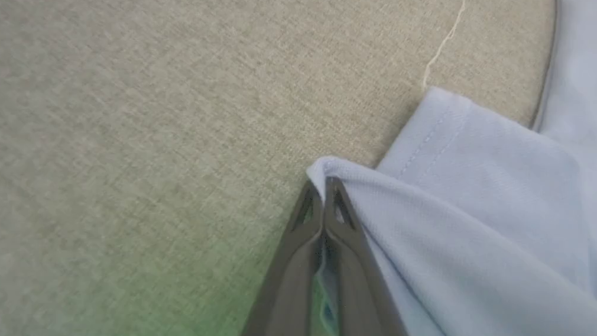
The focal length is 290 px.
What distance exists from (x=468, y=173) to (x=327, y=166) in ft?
0.206

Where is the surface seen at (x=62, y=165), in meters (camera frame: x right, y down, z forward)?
(-0.074, -0.001, 0.093)

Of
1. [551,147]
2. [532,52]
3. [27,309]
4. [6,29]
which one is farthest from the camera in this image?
[532,52]

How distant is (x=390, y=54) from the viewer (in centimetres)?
13.2

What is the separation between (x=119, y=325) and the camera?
0.275 feet

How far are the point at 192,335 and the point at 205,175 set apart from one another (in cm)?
4.9

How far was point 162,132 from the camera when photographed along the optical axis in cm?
10.1

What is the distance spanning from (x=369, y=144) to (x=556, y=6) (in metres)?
0.201

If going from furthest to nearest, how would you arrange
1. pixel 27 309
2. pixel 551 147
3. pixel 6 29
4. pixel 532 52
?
pixel 532 52 → pixel 551 147 → pixel 6 29 → pixel 27 309

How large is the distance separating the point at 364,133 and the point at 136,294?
0.310ft

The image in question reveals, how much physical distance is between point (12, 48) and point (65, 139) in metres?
0.041

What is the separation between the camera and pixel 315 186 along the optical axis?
99 mm

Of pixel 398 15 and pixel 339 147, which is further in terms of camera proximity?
pixel 398 15

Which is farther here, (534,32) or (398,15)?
(534,32)

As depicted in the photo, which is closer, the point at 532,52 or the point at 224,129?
the point at 224,129

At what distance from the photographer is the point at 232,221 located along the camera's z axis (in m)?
0.097

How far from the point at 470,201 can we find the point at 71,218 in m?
0.142

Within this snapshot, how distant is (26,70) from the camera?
9.9cm

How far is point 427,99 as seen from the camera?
0.120 m

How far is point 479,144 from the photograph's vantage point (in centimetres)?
12.0

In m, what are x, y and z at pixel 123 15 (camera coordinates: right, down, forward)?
(-0.067, -0.058, 0.112)

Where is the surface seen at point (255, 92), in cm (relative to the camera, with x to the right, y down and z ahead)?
(-1.7, -2.9, 11.2)

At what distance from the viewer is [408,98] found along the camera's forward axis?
12.6 centimetres
